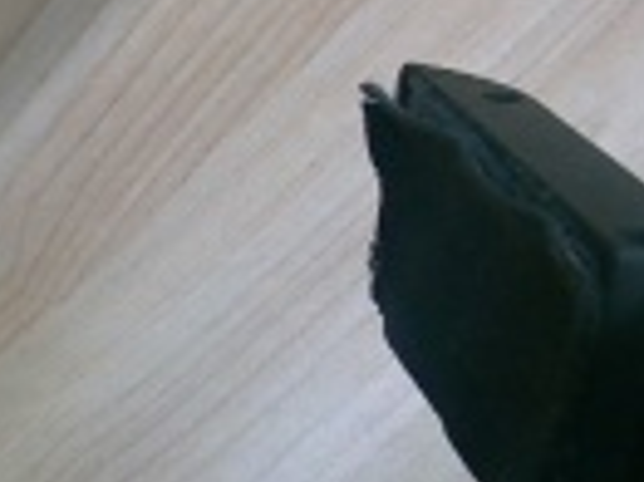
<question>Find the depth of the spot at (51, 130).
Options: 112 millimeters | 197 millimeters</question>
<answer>197 millimeters</answer>
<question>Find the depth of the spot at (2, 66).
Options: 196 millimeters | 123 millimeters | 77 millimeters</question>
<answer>196 millimeters</answer>
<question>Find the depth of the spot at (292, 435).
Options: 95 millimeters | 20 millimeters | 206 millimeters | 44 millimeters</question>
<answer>206 millimeters</answer>
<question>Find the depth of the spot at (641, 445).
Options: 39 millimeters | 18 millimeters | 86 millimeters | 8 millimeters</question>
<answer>86 millimeters</answer>
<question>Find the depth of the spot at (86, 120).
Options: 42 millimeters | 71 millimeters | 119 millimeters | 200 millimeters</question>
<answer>200 millimeters</answer>
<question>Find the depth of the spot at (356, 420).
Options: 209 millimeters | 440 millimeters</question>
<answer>209 millimeters</answer>
